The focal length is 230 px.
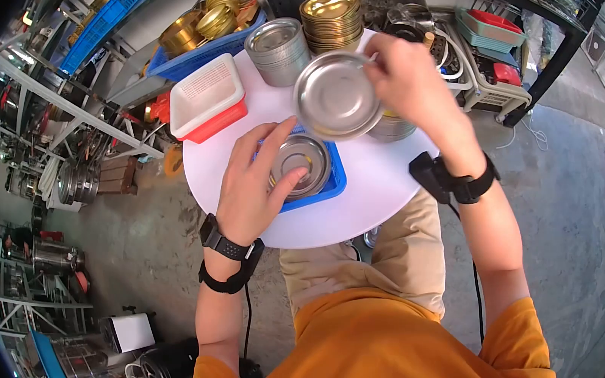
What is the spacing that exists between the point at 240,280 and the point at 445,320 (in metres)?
1.077

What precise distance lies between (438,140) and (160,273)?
171.9 centimetres

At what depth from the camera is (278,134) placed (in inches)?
9.69

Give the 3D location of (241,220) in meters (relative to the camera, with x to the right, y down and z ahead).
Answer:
(-0.068, 0.035, 0.252)

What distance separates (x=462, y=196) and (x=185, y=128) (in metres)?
0.475

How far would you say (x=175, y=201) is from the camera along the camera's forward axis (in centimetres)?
145.7

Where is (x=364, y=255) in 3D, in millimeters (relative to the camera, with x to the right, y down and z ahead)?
(266, 290, 959)

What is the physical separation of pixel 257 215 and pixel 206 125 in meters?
0.283

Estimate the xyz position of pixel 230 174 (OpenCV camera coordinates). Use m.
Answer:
(-0.082, -0.016, 0.254)

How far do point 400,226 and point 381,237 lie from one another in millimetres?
96

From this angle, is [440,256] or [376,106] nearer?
[376,106]

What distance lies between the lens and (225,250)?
9.95 inches

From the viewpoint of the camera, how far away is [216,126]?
0.466m

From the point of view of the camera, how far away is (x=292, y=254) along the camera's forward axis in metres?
0.585

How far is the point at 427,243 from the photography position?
443 mm

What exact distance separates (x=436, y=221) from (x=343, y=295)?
0.290 metres

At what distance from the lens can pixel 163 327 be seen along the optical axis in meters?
1.214

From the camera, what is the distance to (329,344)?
0.270m

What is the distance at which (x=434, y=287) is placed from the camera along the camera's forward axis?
421mm
